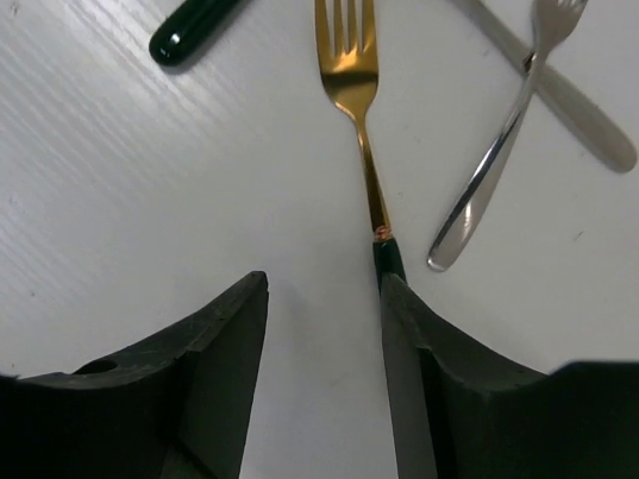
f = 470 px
[request] Where along the depth axis is the gold fork @ <354, 67>, counting from the camera (centimetres)?
[reply] 18.1
[request] Calculate the distance from the dark handle @ <215, 0> to pixel <307, 73>. (Unit: centimetres)
[reply] 4.1
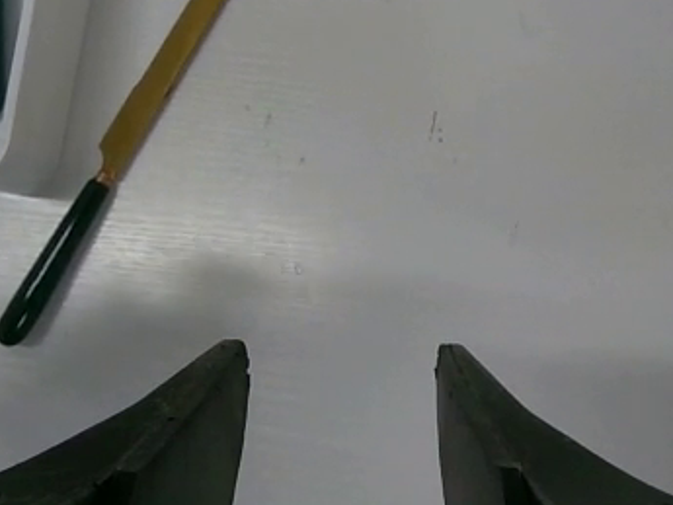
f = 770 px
[request] Where along the depth axis is pixel <102, 443>, counting from the camera (centimetres)?
[reply] 9.4
[request] Calculate the distance from pixel <299, 338> to the loose knife @ <145, 104>. (Unit: centimetres)
[reply] 12.2
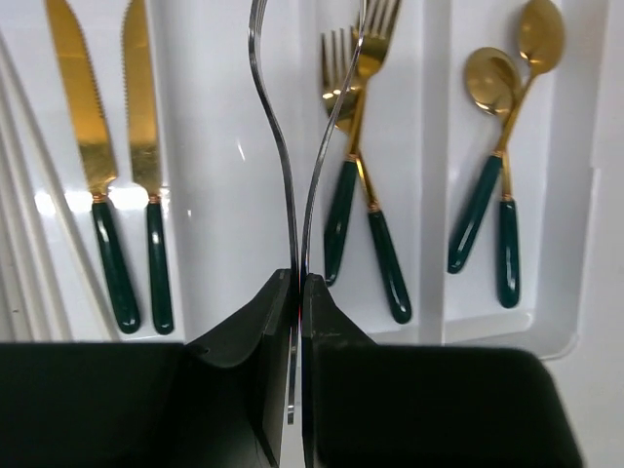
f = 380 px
[request] Where along the depth axis is pixel <326, 330>, counting from the camera (centimetres)?
[reply] 8.8
[request] Calculate the distance from pixel <58, 248> to the thin silver fork @ <292, 223>. (Unit: centimetres)
[reply] 13.7
